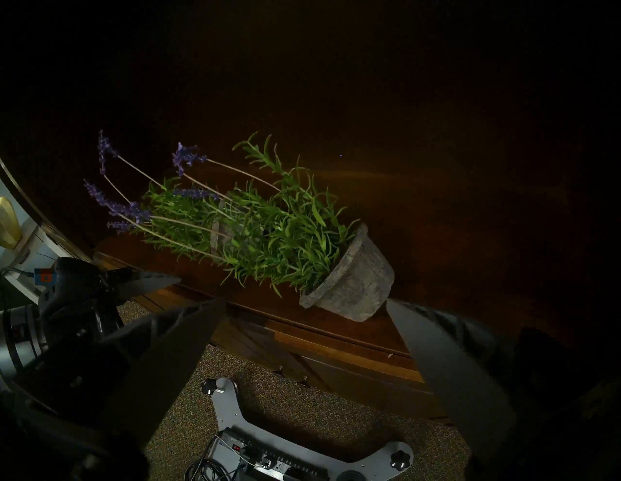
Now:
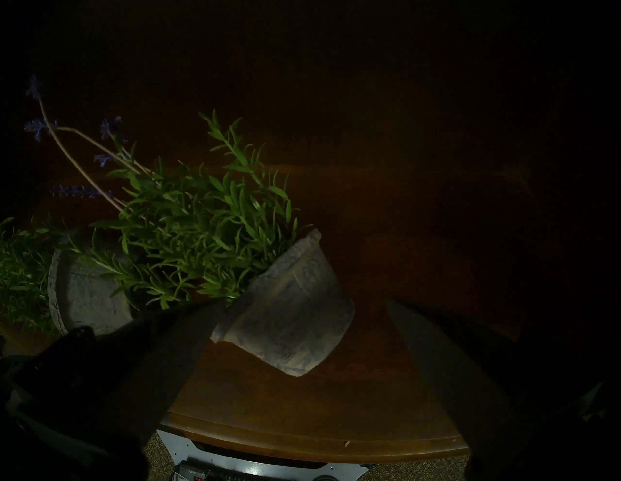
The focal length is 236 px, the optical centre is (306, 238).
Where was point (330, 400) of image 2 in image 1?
[381, 321]
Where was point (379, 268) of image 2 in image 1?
[429, 246]
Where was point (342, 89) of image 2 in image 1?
[413, 119]
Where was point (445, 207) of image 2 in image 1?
[489, 211]
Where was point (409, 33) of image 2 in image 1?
[460, 80]
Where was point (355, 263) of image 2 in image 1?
[411, 240]
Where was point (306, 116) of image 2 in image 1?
[386, 137]
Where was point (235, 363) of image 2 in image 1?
hidden
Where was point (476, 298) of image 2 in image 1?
[503, 275]
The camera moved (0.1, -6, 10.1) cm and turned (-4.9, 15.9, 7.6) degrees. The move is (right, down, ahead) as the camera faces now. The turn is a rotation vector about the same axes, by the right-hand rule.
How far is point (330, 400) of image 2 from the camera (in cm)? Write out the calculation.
In image 1: (381, 321)
Lens distortion: too large to triangulate
Estimated depth: about 16.3 cm
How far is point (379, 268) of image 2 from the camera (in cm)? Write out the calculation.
In image 1: (429, 246)
Lens distortion: small
Corrected for the turn = (429, 246) rotated by (4.9, -15.9, -7.6) degrees = (354, 215)
Shift in y = 215 - 268 = -53 px
Pixels from centre = 215 - 238 = -23 px
Depth = (focal length * move down - pixels from centre * move ahead) / shift = (236 * (-6) - (-23) * 10.1) / (-53) = (-1416 - (-232.3)) / (-53) = -1183.7 / (-53) = 22.3 cm
